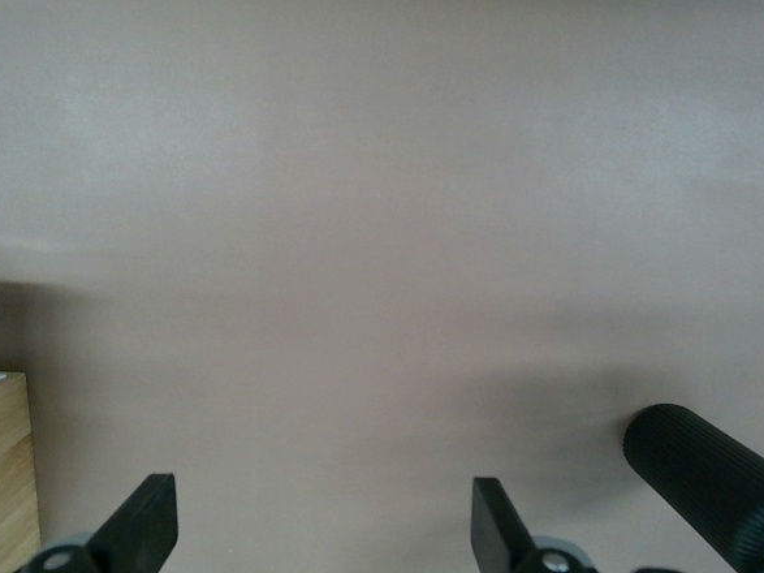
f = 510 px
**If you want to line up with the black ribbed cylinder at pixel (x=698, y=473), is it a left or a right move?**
Right.

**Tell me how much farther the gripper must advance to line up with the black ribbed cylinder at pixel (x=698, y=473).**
28.1 cm.

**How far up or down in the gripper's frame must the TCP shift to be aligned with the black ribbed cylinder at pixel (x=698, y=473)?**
13.1 cm down.

